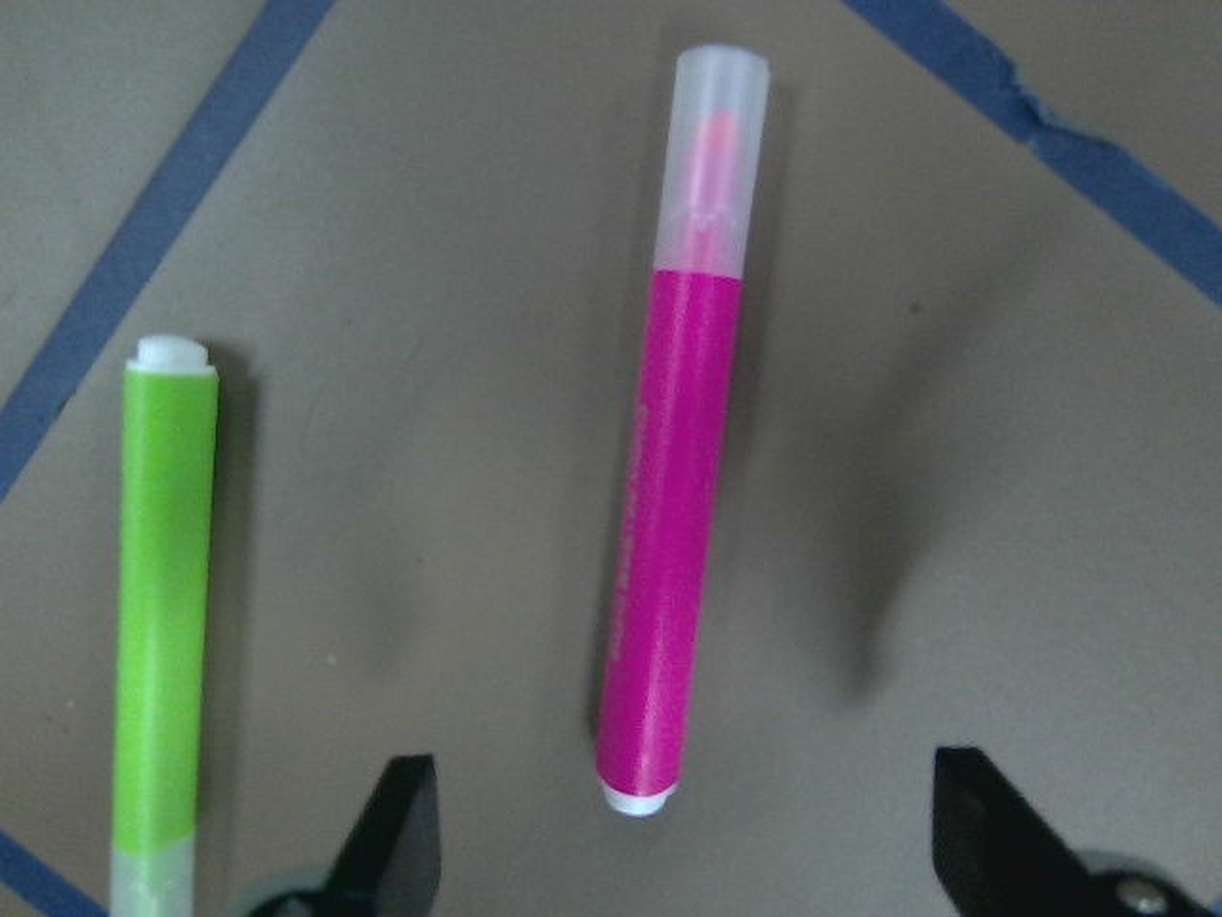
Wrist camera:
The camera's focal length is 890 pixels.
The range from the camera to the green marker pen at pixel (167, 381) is 15.4 cm.
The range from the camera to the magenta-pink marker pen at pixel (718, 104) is 14.2 cm.
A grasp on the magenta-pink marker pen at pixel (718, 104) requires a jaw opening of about 1.5 cm.
